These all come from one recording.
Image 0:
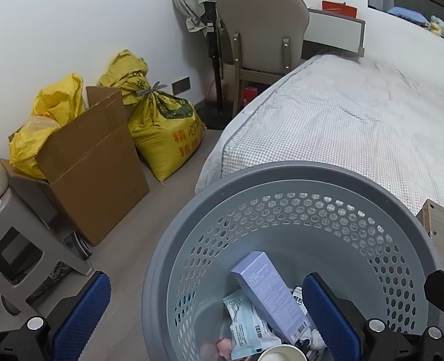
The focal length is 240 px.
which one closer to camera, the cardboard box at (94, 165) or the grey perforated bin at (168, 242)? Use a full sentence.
Of the cardboard box at (94, 165) and the grey perforated bin at (168, 242), the shallower in depth is the grey perforated bin.
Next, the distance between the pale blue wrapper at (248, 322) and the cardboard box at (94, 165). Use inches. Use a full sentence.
Measured in 3D, the distance from the pale blue wrapper at (248, 322) to the cardboard box at (94, 165) is 29.2 inches.
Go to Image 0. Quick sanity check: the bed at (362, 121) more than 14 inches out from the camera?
Yes.
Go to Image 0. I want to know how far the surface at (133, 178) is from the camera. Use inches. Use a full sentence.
In camera coordinates, the surface at (133, 178) has a depth of 39.3 inches.
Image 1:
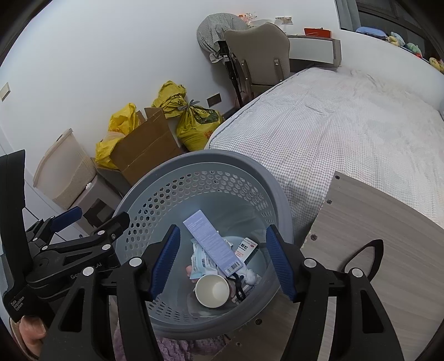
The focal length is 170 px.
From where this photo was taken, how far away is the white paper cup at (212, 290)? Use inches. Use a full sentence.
By my estimate, the white paper cup at (212, 290) is 11.8 inches from the camera.
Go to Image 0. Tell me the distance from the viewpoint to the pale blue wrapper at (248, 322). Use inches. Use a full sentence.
From where the picture was taken, the pale blue wrapper at (248, 322) is about 11.5 inches away.
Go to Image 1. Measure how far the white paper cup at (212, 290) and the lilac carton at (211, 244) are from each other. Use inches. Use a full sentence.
A string stretched from the white paper cup at (212, 290) to the lilac carton at (211, 244) would measure 3.8 inches.
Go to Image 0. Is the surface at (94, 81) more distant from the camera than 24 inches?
Yes.
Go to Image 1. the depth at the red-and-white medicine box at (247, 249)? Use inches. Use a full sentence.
The red-and-white medicine box at (247, 249) sits 14.8 inches from the camera.
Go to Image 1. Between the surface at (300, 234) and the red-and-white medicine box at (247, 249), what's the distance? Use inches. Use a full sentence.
From the surface at (300, 234) to the red-and-white medicine box at (247, 249) it is 5.4 inches.
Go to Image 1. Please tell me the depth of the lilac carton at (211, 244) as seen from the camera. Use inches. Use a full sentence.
From where the picture was taken, the lilac carton at (211, 244) is about 12.9 inches away.
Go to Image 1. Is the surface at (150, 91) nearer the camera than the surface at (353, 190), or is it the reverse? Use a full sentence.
Between the surface at (150, 91) and the surface at (353, 190), the one closer to the camera is the surface at (353, 190).
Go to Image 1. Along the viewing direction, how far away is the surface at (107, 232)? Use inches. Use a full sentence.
The surface at (107, 232) sits 4.7 inches from the camera.
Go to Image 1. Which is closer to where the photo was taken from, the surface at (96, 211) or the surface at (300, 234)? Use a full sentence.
Comparing the surface at (96, 211) with the surface at (300, 234), the nearer to the camera is the surface at (300, 234).
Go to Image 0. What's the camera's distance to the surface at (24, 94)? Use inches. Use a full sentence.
The surface at (24, 94) lies at roughly 26.0 inches from the camera.
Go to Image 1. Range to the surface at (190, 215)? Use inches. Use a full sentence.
The depth at the surface at (190, 215) is 13.9 inches.
